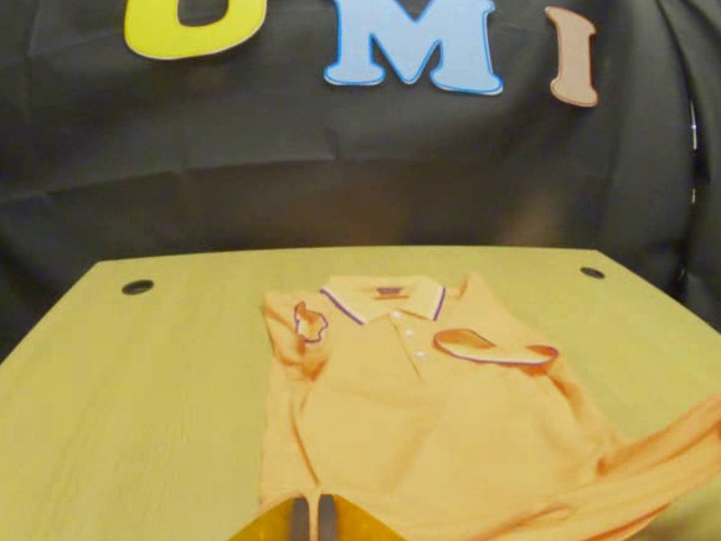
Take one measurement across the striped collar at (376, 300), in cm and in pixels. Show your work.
True size ≈ 16.8 cm
Edges: (330, 300), (443, 300)
Size in pixels = 443 − 330 = 113 px
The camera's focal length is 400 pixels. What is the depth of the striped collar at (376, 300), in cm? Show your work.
Distance from the camera = focal length × true size / size in pixels = 400 × 16.8 / 113 = 59.5 cm
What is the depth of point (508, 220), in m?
0.794
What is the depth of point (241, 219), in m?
0.802
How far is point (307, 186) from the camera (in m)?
0.767
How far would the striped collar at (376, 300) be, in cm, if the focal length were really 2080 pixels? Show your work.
Distance from the camera = focal length × true size / size in pixels = 2080 × 16.8 / 113 = 309.2 cm
